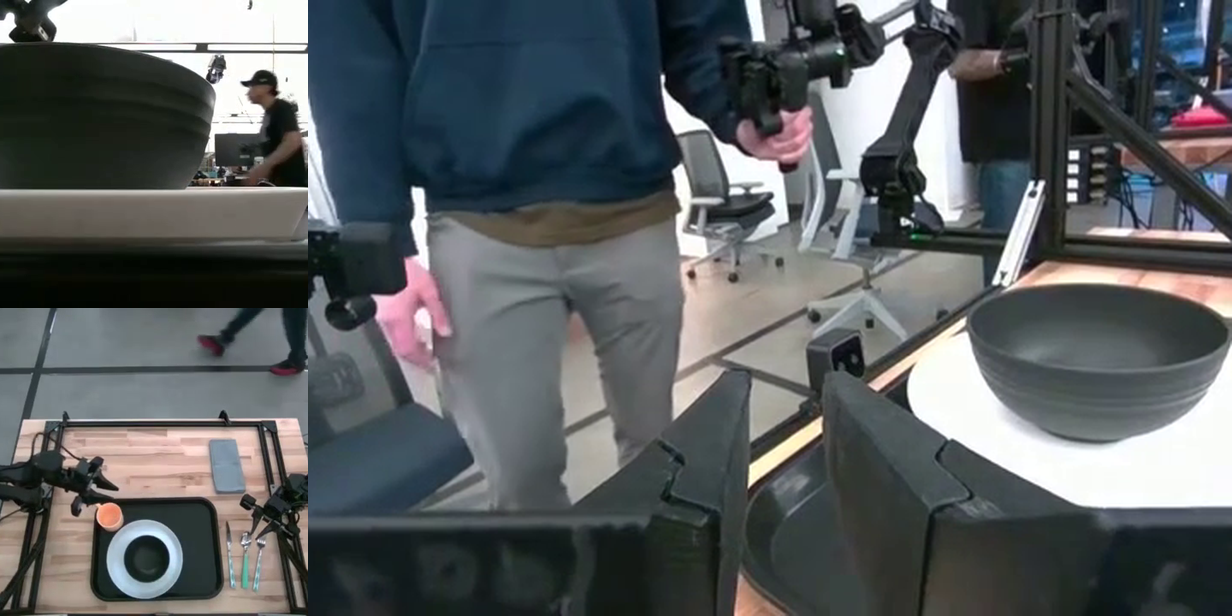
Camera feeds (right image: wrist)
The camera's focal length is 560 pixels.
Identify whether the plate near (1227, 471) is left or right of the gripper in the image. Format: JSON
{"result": "right"}
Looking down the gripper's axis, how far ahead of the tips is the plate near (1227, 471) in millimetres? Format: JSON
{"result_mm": 181}
